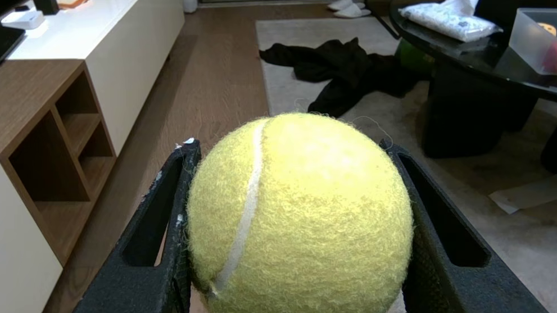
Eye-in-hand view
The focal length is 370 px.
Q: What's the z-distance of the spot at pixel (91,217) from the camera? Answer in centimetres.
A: 98.3 centimetres
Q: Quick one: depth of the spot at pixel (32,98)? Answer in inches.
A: 26.6 inches
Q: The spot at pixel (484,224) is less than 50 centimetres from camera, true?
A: no
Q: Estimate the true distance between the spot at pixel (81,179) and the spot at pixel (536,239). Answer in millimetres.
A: 1113 millimetres
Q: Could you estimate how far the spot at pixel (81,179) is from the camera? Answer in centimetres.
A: 80.7 centimetres
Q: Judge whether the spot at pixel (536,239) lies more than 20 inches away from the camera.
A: yes
